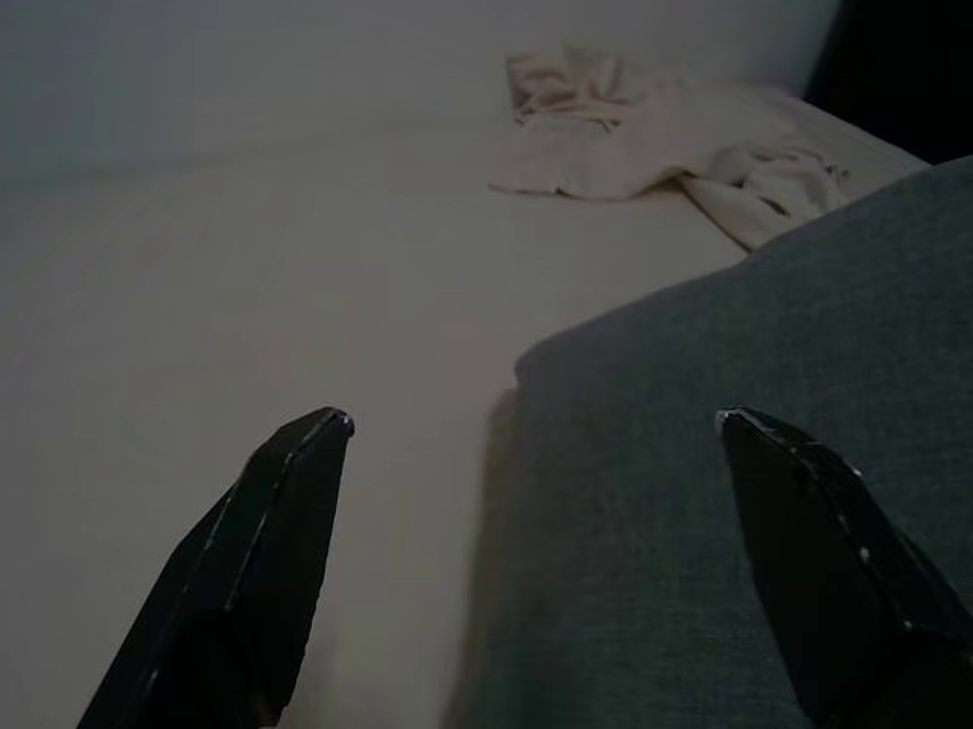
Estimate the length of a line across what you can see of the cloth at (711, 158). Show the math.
Physical span ~ 41.4 cm
Edges: (516, 112), (838, 188)
Span in the image = sqrt((838 - 516)**2 + (188 - 112)**2) = 331 px
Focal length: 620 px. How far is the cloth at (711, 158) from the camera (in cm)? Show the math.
Depth = focal length * physical span / span in the image = 620 * 41.4 / 331 = 77.5 cm
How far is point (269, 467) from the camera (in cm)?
8.5
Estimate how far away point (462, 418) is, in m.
0.43
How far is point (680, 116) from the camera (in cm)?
79.7
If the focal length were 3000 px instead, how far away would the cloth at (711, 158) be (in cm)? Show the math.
Depth = focal length * physical span / span in the image = 3000 * 41.4 / 331 = 375.2 cm
